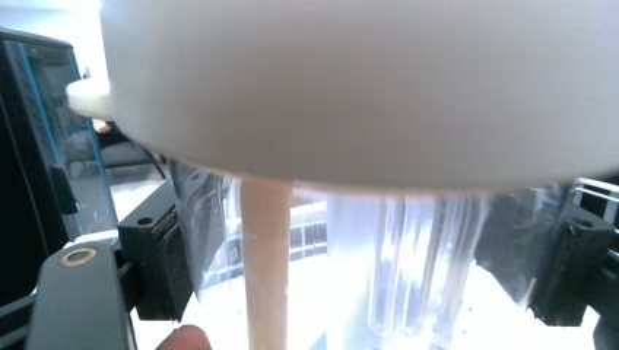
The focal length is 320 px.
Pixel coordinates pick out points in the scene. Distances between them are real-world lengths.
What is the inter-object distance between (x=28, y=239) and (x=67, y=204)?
177mm

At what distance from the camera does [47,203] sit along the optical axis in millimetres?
1096

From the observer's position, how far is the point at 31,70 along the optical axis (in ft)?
3.619

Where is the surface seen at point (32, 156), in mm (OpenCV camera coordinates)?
(-913, -61, 1036)

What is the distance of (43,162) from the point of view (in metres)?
1.054

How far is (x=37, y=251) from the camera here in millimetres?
1082

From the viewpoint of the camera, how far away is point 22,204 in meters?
1.026

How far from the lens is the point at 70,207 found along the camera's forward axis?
121.5cm

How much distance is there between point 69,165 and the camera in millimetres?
1294

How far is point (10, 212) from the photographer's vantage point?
1006 mm

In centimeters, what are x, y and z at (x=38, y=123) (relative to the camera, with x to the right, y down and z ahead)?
(-93.0, -17.9, 107.8)

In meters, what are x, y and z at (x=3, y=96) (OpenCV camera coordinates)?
(-0.936, -0.240, 0.964)

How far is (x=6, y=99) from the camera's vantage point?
0.968 meters
